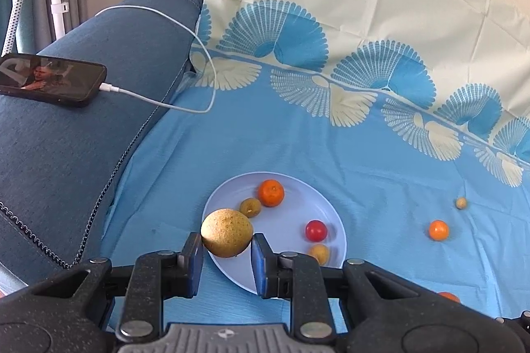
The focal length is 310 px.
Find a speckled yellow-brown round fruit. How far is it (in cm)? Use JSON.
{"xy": [226, 231], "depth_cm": 13.1}
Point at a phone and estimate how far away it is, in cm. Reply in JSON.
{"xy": [42, 78], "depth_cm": 29.5}
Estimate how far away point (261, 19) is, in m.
0.633
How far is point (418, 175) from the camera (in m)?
0.530
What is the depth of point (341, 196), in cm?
46.5
